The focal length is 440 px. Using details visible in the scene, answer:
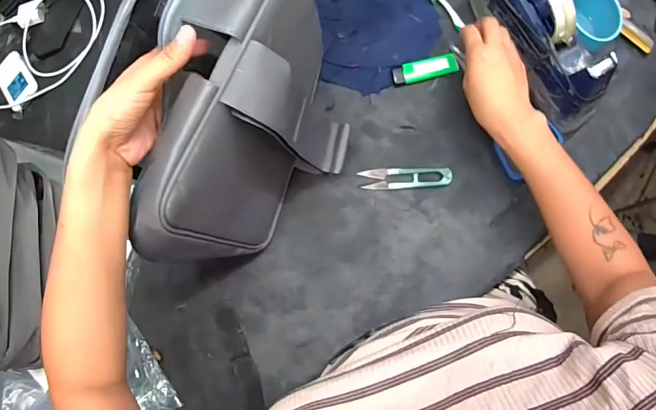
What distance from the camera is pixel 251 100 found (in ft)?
1.004

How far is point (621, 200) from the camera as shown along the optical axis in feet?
3.910

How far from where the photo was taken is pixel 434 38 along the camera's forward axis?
50.2 centimetres

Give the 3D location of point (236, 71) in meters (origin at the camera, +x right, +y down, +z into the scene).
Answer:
(-0.064, -0.094, 0.298)

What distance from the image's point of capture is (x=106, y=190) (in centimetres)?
29.6

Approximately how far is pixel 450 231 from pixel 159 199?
0.311 meters

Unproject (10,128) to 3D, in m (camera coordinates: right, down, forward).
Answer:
(-0.499, -0.104, 0.559)

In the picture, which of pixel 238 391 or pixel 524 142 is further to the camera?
pixel 238 391

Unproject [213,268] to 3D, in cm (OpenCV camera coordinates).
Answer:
(-13.2, 7.7, 50.3)

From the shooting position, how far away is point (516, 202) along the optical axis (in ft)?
1.518

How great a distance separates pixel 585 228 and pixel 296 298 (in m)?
0.308

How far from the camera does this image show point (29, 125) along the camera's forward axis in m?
0.556

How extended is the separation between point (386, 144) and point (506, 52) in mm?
172

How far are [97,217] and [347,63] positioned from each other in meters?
0.338

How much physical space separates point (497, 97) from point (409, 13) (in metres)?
0.193

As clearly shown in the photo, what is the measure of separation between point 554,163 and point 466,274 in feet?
0.506

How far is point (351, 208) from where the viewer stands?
1.597 feet

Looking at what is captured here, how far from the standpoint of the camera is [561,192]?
365mm

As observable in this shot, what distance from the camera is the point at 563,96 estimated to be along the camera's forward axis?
415 mm
